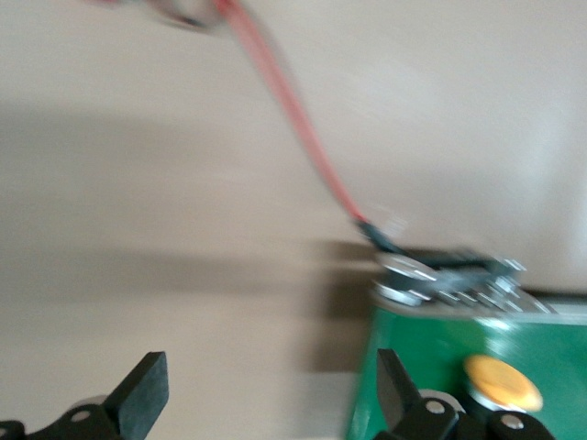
Of the two, pixel (353,113) and pixel (550,140), the farther is pixel (550,140).
In this image, the depth of pixel (236,163) is roughly 228 millimetres.
In camera coordinates, pixel (324,233) has a depth of 257 millimetres.
From where the picture was taken, pixel (314,230) is about 255 millimetres away.
